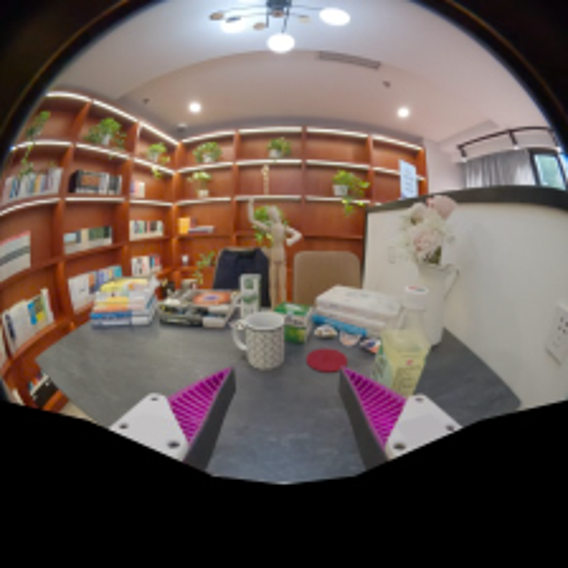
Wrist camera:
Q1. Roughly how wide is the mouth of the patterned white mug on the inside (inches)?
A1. 2.7

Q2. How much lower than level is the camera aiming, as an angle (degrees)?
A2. 15

